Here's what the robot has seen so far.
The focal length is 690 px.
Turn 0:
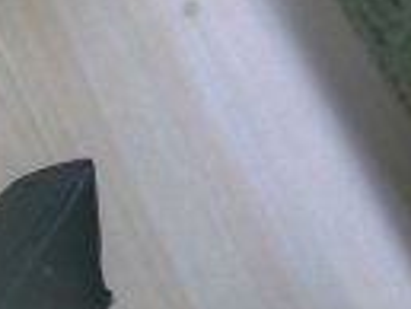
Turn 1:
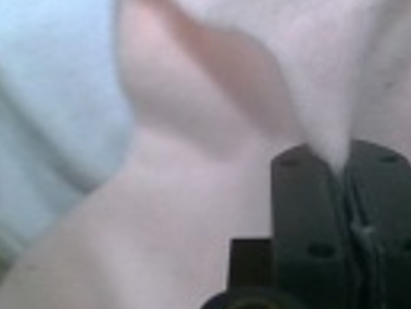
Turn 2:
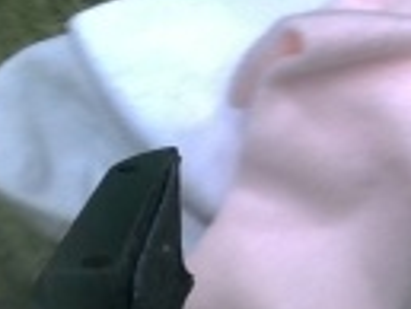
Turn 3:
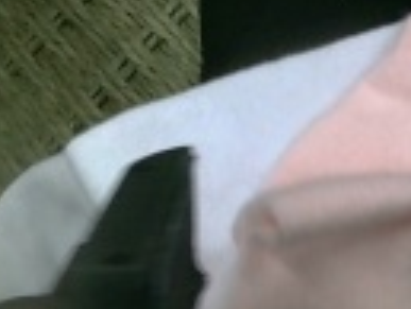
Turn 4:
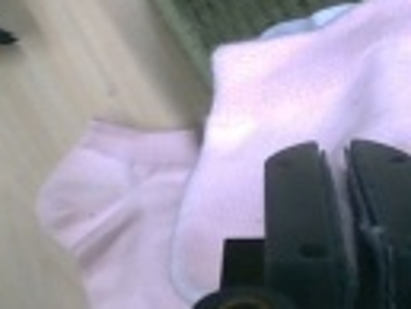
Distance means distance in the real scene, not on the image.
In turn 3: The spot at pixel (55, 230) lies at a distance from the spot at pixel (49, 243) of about 4 mm.
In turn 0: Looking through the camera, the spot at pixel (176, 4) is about 243 mm away.
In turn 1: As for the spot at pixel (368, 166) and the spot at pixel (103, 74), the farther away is the spot at pixel (103, 74).
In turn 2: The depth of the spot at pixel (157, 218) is 88 mm.
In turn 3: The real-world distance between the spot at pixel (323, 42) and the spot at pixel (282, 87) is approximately 16 mm.
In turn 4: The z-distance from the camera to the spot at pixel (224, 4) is 383 mm.
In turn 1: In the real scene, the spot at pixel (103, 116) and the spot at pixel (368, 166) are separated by 68 mm, point to point.
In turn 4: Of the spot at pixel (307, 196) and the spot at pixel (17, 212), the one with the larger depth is the spot at pixel (17, 212).
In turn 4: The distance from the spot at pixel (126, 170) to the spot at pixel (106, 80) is 52 mm.
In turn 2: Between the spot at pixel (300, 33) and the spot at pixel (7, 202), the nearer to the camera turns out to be the spot at pixel (300, 33).
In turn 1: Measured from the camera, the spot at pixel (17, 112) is 153 mm away.
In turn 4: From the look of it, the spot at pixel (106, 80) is 394 mm from the camera.
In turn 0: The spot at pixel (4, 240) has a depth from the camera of 81 mm.
